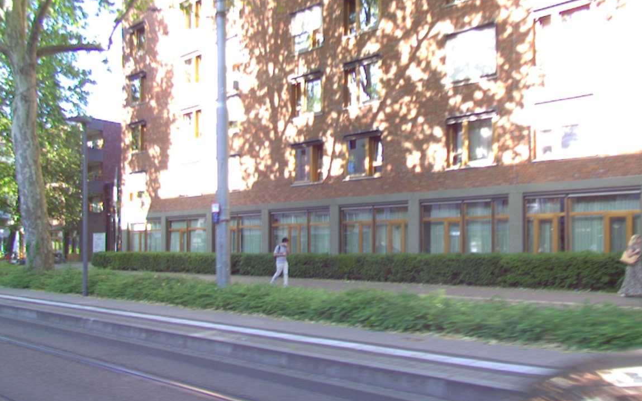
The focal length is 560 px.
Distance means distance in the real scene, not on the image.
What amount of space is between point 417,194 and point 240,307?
12.5 m

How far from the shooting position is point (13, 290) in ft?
58.3

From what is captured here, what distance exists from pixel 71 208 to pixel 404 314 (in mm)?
46891

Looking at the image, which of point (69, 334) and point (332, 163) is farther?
point (332, 163)

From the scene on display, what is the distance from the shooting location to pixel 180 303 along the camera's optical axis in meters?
11.6

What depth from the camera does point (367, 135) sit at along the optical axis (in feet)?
76.5

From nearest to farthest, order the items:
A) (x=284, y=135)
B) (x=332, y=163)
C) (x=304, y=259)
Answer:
1. (x=304, y=259)
2. (x=332, y=163)
3. (x=284, y=135)

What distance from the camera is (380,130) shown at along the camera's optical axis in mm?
22999

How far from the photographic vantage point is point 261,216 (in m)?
27.6

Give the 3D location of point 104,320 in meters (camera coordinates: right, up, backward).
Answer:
(-3.69, -1.99, -9.49)

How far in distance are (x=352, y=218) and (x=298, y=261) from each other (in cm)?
321

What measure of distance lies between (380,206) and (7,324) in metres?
14.7

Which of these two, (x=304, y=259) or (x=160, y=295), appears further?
(x=304, y=259)

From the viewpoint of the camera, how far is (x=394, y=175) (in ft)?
73.6

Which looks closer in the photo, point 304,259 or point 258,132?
point 304,259

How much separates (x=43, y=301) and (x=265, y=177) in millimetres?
15068

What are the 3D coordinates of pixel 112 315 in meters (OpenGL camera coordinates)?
(-3.85, -2.07, -10.28)

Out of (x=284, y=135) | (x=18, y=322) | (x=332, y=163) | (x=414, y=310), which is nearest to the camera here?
(x=414, y=310)

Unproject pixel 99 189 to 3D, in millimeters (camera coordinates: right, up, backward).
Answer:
(-21336, 1063, -54484)

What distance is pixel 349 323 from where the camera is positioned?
858 cm

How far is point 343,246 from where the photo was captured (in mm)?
24444

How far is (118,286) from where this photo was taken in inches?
543

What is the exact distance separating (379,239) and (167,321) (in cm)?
1499
